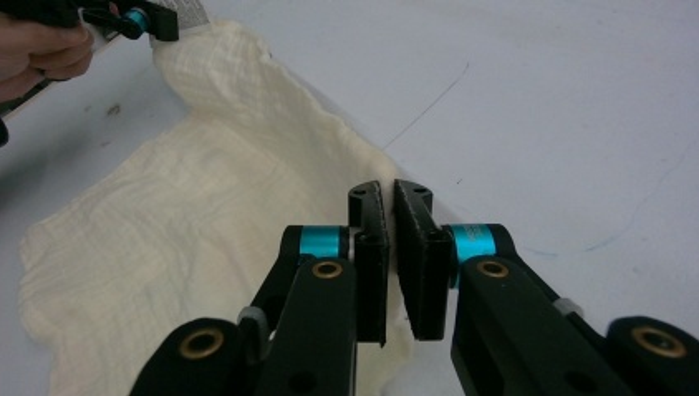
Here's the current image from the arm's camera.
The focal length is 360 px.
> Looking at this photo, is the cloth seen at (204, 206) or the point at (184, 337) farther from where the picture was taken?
the cloth seen at (204, 206)
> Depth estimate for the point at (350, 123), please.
about 25.6 cm
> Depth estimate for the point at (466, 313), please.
about 7.0 cm
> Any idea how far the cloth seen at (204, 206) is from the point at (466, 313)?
about 22.4 cm
